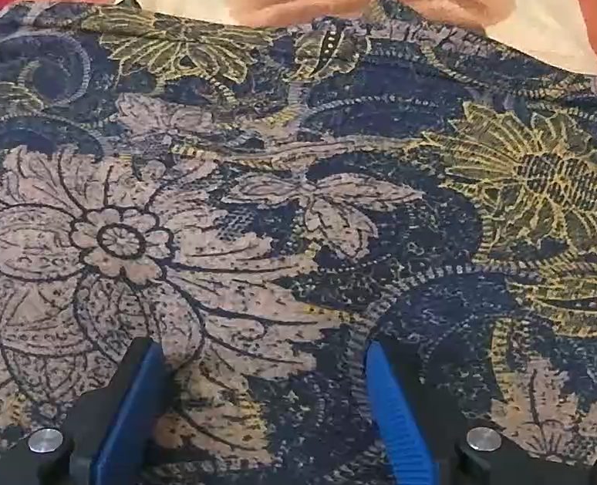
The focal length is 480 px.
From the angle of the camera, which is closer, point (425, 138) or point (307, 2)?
point (425, 138)

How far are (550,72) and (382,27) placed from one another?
8.4 cm

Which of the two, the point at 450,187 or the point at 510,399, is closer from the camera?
the point at 510,399

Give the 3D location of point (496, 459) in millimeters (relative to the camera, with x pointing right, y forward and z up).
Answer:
(34, 71, -37)

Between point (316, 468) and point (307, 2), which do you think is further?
point (307, 2)

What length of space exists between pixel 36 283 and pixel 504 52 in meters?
0.216

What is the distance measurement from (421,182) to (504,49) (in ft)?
0.339

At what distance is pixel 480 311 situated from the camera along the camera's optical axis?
122 millimetres

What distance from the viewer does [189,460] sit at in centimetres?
9.5

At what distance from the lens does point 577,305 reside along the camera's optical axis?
0.410 ft

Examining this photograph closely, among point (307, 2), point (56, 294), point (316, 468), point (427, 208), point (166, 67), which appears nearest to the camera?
point (316, 468)

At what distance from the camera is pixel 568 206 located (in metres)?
0.151

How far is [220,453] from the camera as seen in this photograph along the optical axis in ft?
0.318

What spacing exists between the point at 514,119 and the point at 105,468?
185 mm

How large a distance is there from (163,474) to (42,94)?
0.181m

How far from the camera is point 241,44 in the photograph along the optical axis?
209 millimetres

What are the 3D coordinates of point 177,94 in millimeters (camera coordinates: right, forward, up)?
(-51, 190, 63)

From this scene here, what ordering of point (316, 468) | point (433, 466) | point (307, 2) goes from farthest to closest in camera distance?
point (307, 2) → point (316, 468) → point (433, 466)

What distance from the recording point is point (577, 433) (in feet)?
0.327

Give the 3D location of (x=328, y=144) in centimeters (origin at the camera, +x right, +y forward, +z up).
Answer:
(1.1, 16.6, 3.5)

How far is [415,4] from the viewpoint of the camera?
22.0 centimetres

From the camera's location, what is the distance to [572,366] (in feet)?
0.369

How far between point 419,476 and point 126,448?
0.053m
